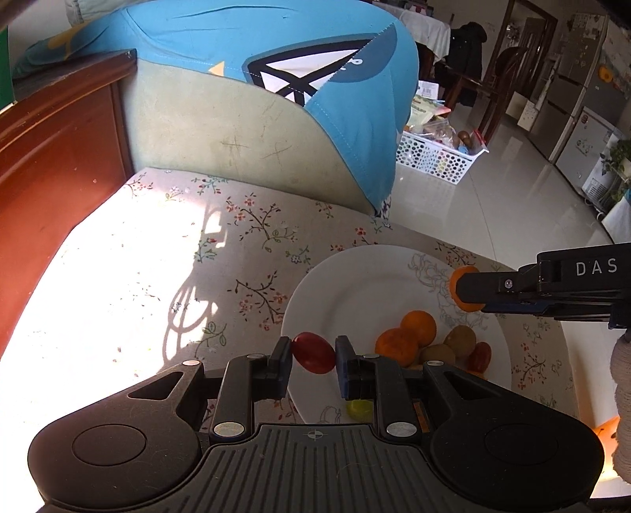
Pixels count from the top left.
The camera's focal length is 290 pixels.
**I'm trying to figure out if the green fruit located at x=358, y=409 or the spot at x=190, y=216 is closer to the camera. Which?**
green fruit located at x=358, y=409

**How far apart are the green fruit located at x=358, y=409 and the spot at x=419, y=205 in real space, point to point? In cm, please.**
96

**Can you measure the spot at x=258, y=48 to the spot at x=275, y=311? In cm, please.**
23

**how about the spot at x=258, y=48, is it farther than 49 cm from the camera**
No

